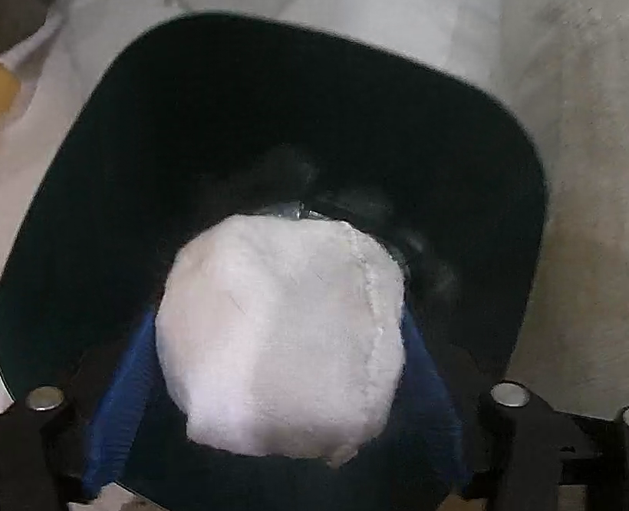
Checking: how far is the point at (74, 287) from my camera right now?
The camera is 24.4 centimetres from the point at (74, 287).
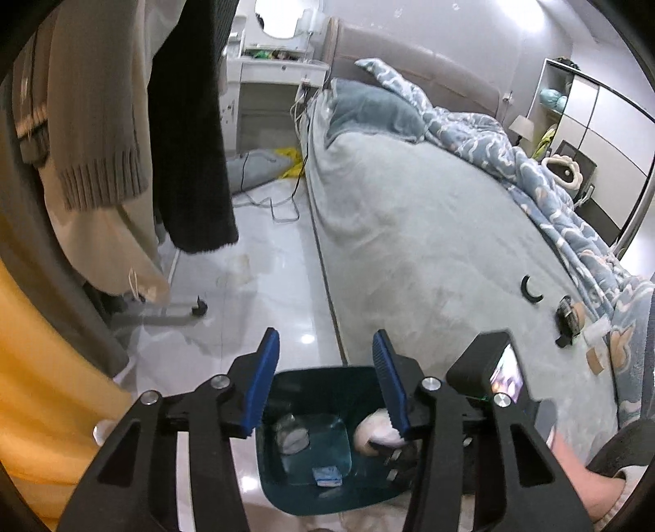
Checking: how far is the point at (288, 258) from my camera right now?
The camera is 90.3 centimetres from the point at (288, 258).
